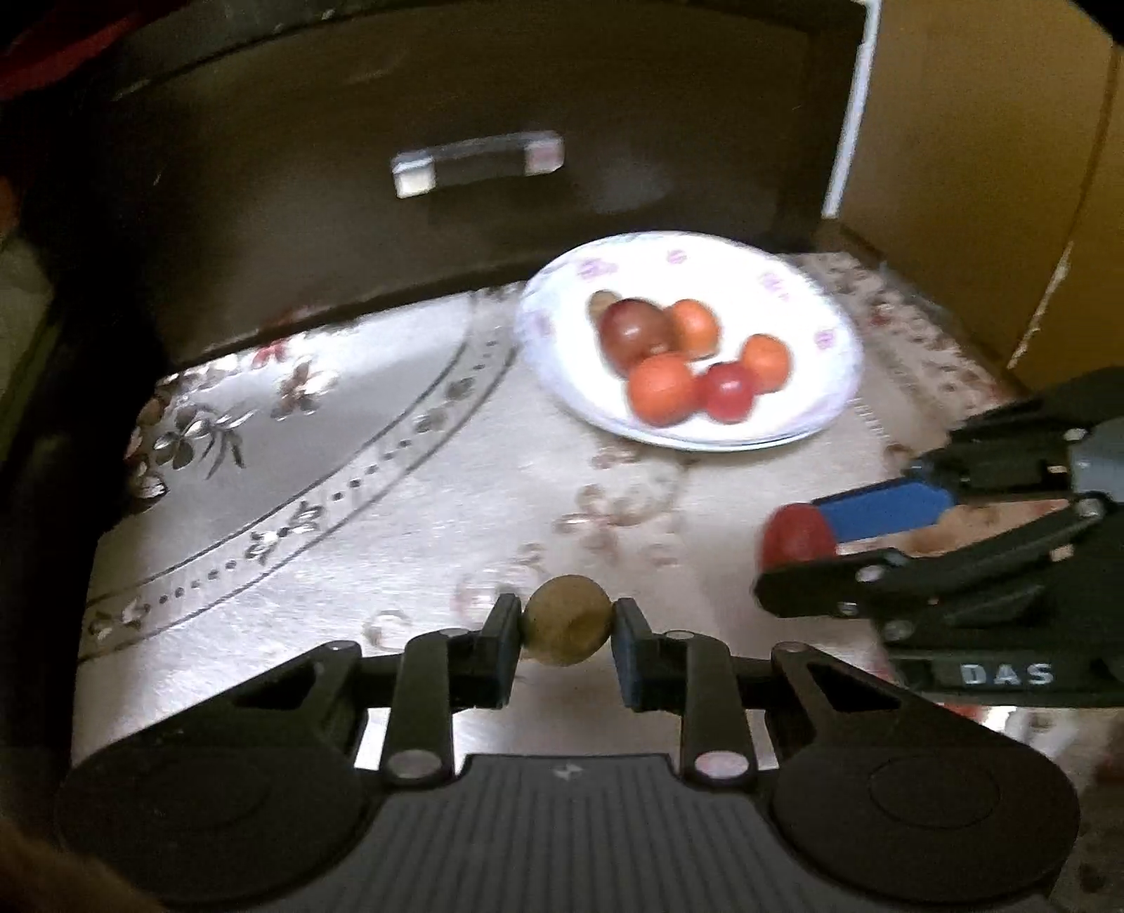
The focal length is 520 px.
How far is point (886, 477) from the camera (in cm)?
22.8
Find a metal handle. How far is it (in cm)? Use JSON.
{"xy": [477, 162], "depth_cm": 23.3}
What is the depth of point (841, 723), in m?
0.063
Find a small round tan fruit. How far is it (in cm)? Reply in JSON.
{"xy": [567, 620], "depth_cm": 14.1}
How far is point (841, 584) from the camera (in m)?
0.124
